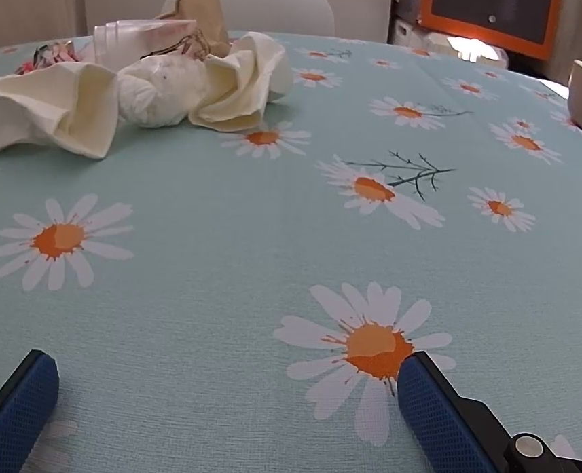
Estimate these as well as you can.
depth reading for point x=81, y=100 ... 20.3cm
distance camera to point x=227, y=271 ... 15.4cm
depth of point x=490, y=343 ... 13.7cm
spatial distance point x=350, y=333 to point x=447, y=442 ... 5.6cm
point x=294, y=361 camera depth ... 12.5cm
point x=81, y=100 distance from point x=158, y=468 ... 19.4cm
